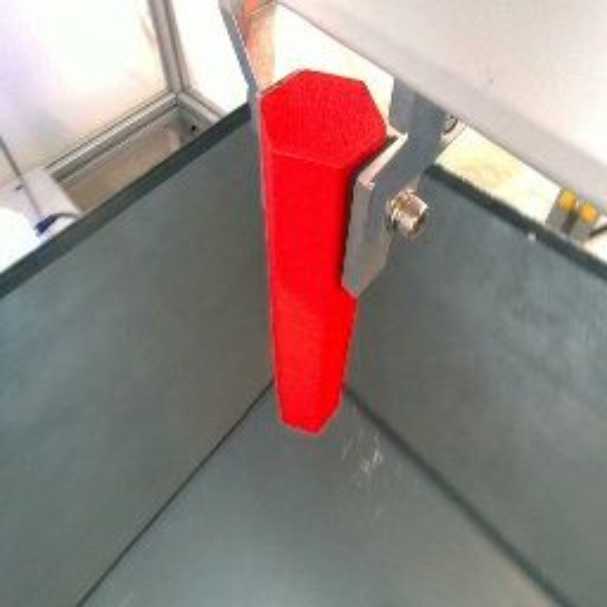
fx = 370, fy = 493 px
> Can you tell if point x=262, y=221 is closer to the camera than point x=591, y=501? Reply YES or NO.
NO.
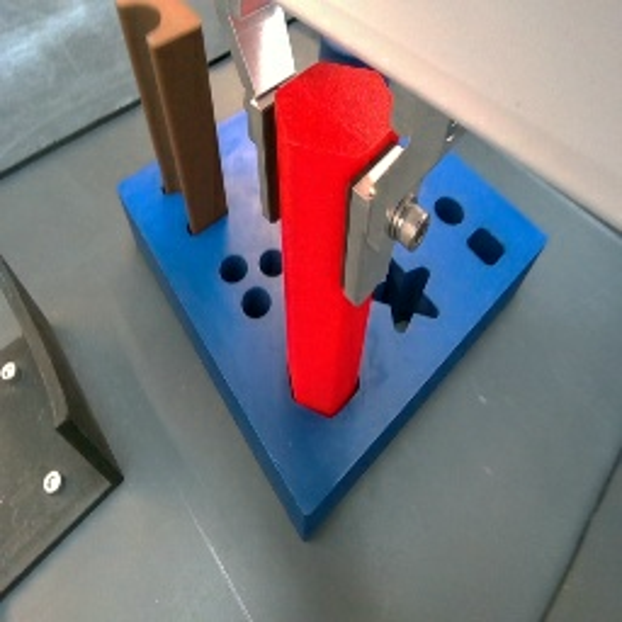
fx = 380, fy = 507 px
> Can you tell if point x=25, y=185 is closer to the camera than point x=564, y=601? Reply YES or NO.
NO.
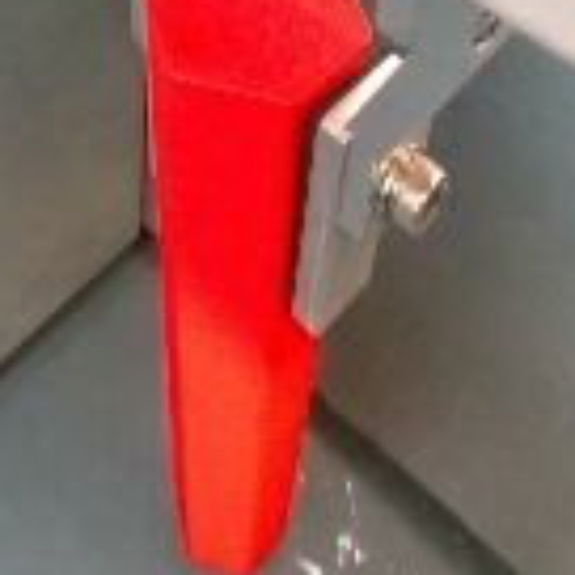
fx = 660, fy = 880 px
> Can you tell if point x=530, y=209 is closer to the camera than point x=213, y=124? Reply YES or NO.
NO.
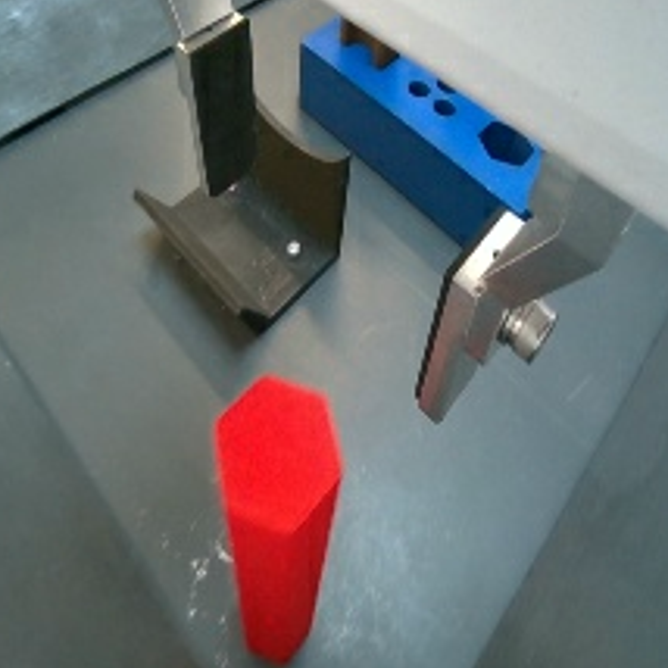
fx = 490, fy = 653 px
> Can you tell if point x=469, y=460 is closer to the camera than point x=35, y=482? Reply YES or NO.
NO.
